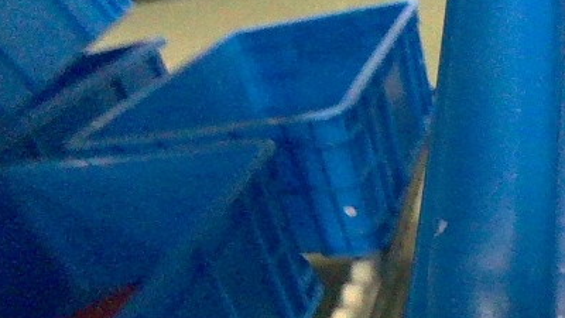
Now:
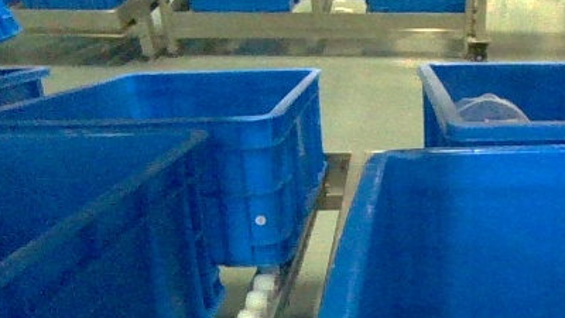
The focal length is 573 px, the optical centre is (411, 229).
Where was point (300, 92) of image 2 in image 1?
[387, 48]
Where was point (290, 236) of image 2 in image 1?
[386, 219]
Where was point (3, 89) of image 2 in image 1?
[127, 73]
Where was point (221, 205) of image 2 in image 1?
[309, 201]
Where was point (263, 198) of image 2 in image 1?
[348, 191]
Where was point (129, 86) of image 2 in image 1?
[234, 47]
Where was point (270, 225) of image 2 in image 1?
[360, 215]
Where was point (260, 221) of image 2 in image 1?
[350, 212]
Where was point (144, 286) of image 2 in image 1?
out of view
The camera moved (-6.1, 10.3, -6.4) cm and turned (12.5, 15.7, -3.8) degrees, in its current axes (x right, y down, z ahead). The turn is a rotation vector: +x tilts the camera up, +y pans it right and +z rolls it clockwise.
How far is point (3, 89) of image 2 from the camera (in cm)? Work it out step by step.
Same point in image 1: (127, 73)
Lens distortion: small
Corrected for the turn = (127, 73) rotated by (-12.5, -15.7, 3.8) degrees = (-77, 158)
Parallax in x = -77 − 3 = -80 px
Pixels from centre = -77 − 411 = -488 px
Depth = (focal length × move right − pixels from centre × move ahead) / parallax = (573 × (-6.1) − (-488) × (-6.4)) / (-80) = (-3495.3 − 3123.2) / (-80) = -6618.5 / (-80) = 82.7 cm
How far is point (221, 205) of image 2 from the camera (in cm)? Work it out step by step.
Same point in image 1: (309, 201)
Lens distortion: small
Corrected for the turn = (309, 201) rotated by (-12.5, -15.7, 3.8) degrees = (129, 318)
Parallax in y = 318 − 205 = 113 px
Pixels from centre = 318 − 229 = 89 px
Depth = (focal length × move down − pixels from centre × move ahead) / parallax = (573 × 10.3 − 89 × (-6.4)) / 113 = (5901.9 − (-569.6)) / 113 = 6471.5 / 113 = 57.3 cm
